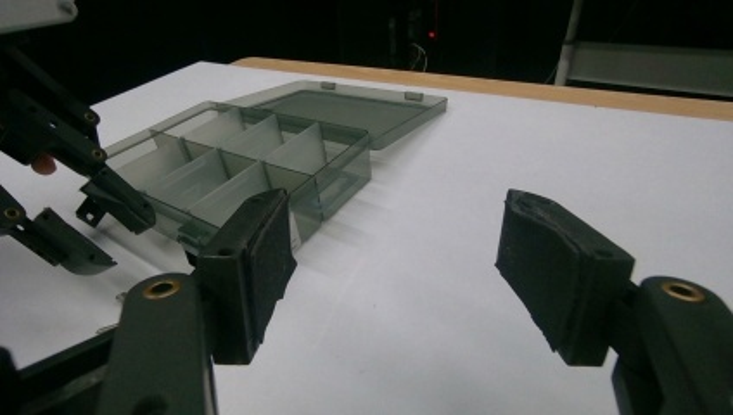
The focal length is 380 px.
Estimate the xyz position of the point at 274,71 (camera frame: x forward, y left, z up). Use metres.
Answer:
(0.558, 0.136, 0.202)

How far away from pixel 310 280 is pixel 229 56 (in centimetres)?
122.3

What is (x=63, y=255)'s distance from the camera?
0.604 ft

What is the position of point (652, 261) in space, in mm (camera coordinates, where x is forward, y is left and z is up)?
(206, -158, -30)

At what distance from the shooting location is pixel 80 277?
0.811 ft

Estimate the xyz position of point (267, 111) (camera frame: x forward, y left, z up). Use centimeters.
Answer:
(32.6, 8.6, 8.3)

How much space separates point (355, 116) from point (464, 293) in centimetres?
24.2

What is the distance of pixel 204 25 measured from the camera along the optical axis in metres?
1.137

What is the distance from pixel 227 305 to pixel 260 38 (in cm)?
143.1

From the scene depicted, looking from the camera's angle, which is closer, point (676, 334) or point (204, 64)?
point (676, 334)

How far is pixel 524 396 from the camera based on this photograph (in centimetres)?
15.7

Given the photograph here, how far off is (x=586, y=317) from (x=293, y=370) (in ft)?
0.470

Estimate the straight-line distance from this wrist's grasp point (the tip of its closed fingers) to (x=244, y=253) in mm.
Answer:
50

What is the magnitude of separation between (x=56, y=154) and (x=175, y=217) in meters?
0.069

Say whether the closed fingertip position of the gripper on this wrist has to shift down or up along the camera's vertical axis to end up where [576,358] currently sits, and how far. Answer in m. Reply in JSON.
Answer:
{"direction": "down", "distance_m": 0.024}

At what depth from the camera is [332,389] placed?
16.9 cm

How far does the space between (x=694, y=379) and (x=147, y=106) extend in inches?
22.89

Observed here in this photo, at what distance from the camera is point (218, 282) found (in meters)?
0.072

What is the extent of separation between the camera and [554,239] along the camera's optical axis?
7.8 centimetres

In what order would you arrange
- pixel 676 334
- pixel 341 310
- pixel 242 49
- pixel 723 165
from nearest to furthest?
pixel 676 334
pixel 341 310
pixel 723 165
pixel 242 49

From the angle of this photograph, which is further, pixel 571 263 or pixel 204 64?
pixel 204 64

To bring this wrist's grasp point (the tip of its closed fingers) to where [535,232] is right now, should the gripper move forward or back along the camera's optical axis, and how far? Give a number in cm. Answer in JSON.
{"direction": "back", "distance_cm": 2.8}

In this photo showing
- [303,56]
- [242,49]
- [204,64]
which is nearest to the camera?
[204,64]

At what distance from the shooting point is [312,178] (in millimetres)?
232

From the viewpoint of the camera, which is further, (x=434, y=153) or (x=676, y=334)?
(x=434, y=153)

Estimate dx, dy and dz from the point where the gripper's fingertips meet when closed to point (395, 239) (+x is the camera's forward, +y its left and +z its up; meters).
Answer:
(0.130, -0.010, -0.014)

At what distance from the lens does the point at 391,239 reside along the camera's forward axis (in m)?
0.242
